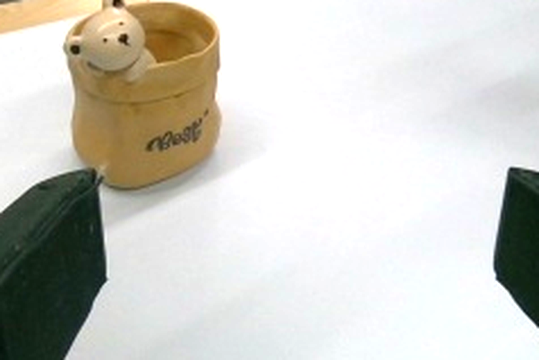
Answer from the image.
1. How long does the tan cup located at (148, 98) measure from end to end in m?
About 0.10 metres
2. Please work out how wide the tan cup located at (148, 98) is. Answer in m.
About 0.07 metres
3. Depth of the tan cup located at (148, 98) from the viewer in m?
About 0.24 metres
